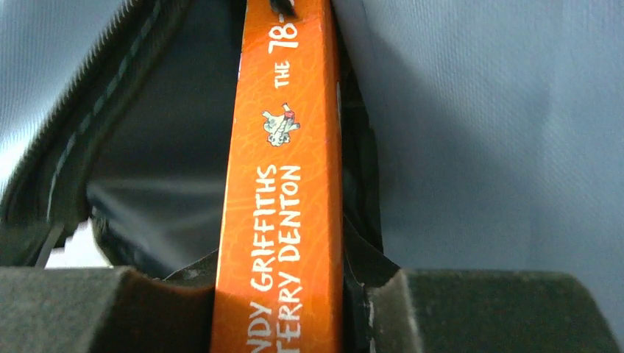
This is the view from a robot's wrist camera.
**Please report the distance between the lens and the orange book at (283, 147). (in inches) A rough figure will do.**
3in

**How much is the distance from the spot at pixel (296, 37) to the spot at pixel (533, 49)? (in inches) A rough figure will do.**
3in

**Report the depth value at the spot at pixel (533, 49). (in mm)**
104mm

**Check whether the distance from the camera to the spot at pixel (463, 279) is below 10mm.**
no

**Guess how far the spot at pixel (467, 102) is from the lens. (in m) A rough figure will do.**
0.12m

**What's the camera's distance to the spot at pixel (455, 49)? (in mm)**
113mm

